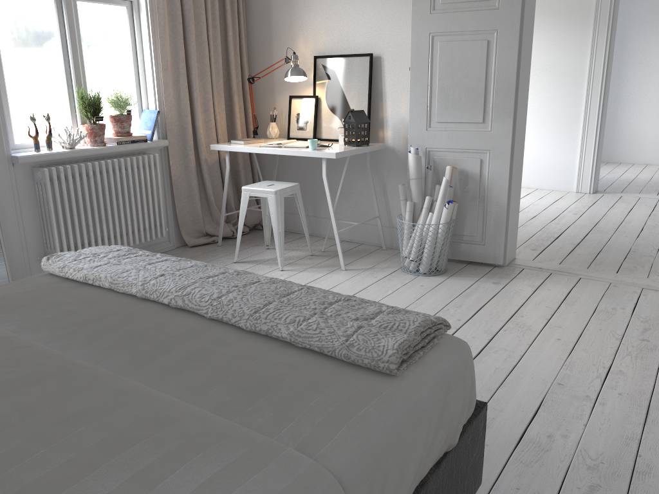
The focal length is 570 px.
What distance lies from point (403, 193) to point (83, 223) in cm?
204

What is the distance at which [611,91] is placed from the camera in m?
8.34

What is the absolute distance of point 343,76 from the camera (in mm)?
4105

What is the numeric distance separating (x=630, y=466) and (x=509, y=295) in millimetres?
1537

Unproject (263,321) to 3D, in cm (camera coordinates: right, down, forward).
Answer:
(-17, 20, 150)

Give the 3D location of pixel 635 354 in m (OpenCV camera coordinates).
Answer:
(1.37, 0.49, 2.56)

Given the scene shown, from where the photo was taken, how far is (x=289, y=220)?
4773 millimetres

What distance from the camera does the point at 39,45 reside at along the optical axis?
3.43 metres

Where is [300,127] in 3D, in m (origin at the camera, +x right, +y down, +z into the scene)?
(-0.22, -0.90, 4.35)

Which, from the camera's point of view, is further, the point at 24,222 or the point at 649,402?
the point at 24,222

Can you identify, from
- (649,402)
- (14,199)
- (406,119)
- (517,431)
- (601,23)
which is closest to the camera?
(517,431)

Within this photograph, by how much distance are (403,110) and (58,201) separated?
2306mm

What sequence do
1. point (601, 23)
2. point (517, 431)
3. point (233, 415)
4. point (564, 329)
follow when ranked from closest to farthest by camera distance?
point (233, 415) → point (517, 431) → point (564, 329) → point (601, 23)

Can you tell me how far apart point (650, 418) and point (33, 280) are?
2274mm

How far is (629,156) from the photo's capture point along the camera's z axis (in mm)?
8412

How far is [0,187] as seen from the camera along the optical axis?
322 cm

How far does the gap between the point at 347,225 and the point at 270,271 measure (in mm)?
917

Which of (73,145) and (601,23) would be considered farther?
(601,23)

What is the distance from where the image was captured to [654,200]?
5840 mm

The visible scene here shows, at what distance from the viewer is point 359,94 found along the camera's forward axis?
13.3 feet

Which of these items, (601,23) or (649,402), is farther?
(601,23)

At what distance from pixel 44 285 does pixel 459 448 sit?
1.44 meters

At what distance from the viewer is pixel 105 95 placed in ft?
12.6
